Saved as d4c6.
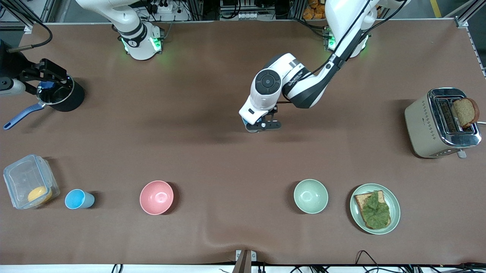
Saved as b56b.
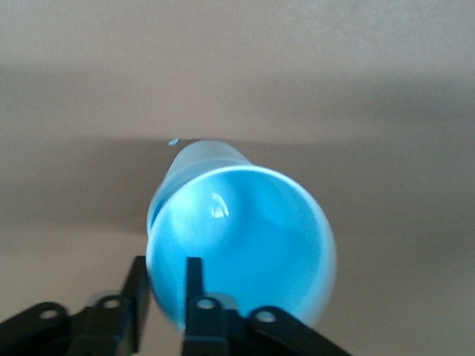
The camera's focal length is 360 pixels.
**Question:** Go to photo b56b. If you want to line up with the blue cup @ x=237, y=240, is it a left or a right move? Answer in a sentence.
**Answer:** Relative to the end effector, the blue cup @ x=237, y=240 falls on the right.

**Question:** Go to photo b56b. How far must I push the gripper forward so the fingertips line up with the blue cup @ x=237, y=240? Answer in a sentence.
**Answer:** Along where the gripper points, the separation between its tips and the blue cup @ x=237, y=240 is 2.8 inches.

